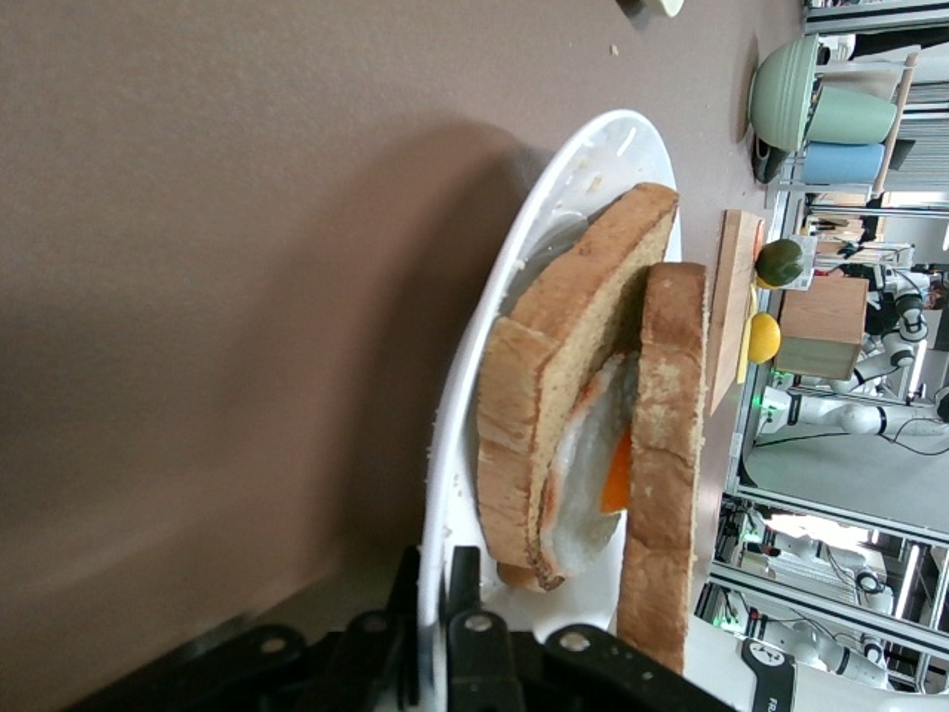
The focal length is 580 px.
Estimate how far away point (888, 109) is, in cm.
84.1
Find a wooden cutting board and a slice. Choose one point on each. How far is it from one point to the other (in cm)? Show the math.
Wooden cutting board: at (743, 229), depth ≈ 66.3 cm
Slice: at (670, 396), depth ≈ 16.8 cm
Gap in the image plane ≈ 30.0 cm
Depth gap = 66.3 - 16.8 = 49.5 cm
Total distance = √(gap in the image plane² + depth gap²) = √(30.0² + 49.5²) = 57.9 cm
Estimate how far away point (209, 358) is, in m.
0.102
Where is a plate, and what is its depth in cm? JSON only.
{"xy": [614, 155], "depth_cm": 18.5}
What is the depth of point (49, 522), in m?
0.083
